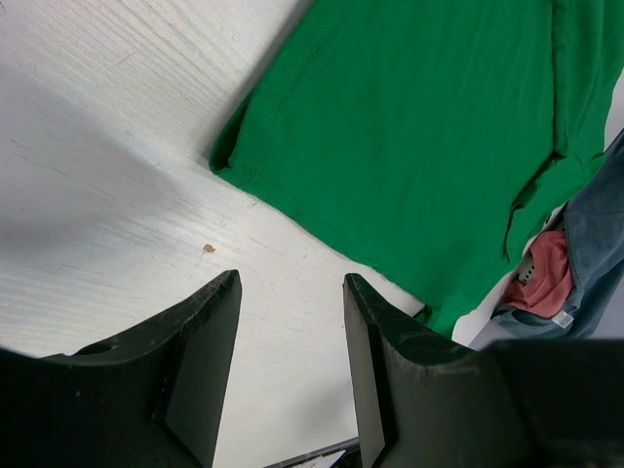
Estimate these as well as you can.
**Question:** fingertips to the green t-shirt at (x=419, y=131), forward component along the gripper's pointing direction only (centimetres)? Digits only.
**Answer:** 11

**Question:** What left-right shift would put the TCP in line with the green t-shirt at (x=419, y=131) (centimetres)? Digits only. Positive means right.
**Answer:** +7

